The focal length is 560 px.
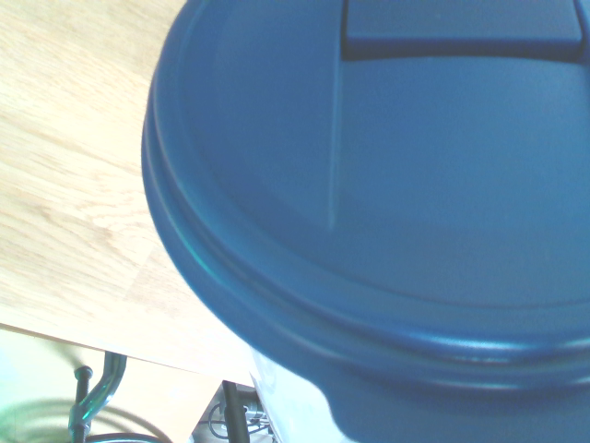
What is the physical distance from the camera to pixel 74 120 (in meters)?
0.332

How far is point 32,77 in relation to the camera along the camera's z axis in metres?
0.314

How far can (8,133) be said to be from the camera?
0.327 m

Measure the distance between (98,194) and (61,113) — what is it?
0.056 m

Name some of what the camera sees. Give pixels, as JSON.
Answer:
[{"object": "dark blue lid", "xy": [387, 203]}]

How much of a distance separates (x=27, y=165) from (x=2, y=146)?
0.017 metres

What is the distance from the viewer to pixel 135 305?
0.410m

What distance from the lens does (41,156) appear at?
33.9cm

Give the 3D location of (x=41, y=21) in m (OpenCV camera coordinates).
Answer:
(-0.136, -0.104, 0.300)

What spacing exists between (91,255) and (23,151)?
8.2 centimetres

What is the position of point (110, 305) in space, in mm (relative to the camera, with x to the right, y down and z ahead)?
(-134, 65, 406)

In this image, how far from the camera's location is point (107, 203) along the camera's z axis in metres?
0.364

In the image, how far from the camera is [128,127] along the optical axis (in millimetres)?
341

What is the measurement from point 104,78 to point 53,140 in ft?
0.163

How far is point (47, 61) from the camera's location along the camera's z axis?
0.311 m
